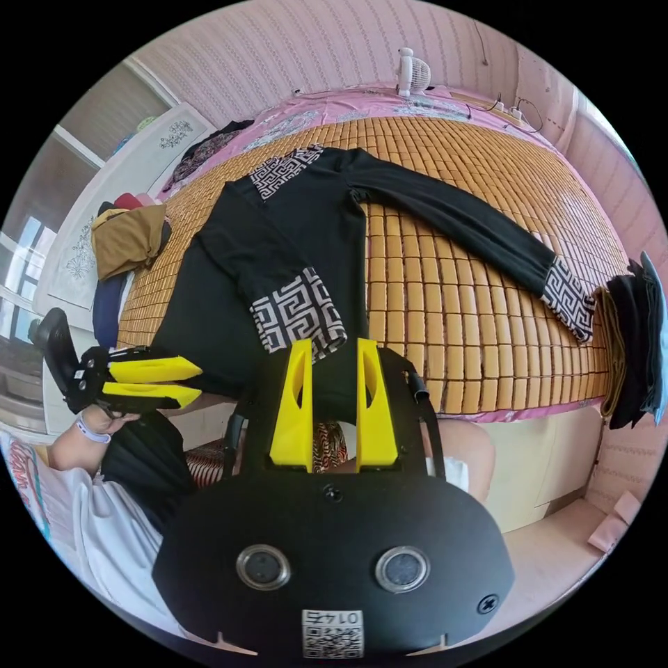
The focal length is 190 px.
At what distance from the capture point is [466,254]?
215mm

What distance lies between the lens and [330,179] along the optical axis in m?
0.297

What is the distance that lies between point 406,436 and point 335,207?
328 millimetres

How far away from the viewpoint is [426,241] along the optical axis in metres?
0.231

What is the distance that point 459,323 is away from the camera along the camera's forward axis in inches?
7.98

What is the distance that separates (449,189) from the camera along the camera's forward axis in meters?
0.235

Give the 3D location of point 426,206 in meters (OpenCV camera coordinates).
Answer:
(0.134, -0.196, 0.228)

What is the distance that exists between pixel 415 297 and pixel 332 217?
18.0cm

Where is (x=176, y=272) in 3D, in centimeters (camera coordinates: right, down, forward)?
(-39.0, -16.7, 37.0)

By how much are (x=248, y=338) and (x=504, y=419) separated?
0.370m

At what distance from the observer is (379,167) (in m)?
0.279

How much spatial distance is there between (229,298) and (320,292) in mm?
161

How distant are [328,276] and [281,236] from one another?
0.122 meters

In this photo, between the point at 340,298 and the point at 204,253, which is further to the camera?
the point at 204,253

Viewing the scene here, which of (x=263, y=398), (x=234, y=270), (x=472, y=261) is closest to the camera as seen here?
(x=263, y=398)

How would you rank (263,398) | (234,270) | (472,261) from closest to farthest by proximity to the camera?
(263,398)
(472,261)
(234,270)

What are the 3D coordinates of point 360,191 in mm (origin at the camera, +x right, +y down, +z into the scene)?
(39, -234, 255)

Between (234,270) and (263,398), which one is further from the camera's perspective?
(234,270)

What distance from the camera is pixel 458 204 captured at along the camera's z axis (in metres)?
0.225

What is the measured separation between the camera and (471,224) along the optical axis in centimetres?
21.5

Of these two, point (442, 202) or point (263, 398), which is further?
point (442, 202)

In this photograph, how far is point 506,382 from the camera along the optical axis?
0.569 feet

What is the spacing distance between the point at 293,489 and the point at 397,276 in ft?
0.791
